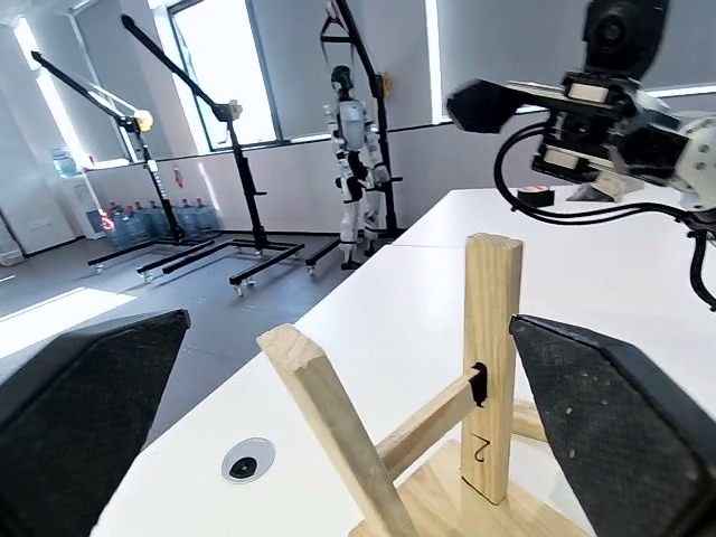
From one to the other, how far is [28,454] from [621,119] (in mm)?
361

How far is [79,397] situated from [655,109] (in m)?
0.37

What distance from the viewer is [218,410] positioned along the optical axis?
0.45 m

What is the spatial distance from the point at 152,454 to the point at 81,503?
16.40 inches

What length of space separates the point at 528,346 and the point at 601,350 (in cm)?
2.8

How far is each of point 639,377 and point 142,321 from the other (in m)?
0.10

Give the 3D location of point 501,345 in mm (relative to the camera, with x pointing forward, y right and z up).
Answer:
(214, 91, -33)

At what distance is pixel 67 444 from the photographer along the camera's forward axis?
2.34 inches

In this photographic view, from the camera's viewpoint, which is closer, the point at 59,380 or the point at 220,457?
the point at 59,380

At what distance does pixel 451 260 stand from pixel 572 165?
482 millimetres

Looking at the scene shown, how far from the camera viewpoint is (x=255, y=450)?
38.6 cm

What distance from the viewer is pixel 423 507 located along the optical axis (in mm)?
272

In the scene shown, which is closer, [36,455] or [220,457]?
[36,455]

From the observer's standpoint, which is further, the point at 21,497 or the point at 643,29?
the point at 643,29

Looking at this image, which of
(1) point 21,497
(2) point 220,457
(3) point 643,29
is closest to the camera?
(1) point 21,497

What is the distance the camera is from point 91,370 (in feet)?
0.21

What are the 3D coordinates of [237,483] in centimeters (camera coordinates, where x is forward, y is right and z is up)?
(35.1, -12.3, -19.7)

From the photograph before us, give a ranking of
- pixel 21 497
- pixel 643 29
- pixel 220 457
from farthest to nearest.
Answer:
pixel 220 457 → pixel 643 29 → pixel 21 497

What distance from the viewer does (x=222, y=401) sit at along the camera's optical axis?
0.46 meters

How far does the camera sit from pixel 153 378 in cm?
8.0

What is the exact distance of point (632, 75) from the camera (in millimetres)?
267

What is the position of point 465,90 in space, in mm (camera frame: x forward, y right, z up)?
(281, 89, 167)

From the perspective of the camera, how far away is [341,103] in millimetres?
2035
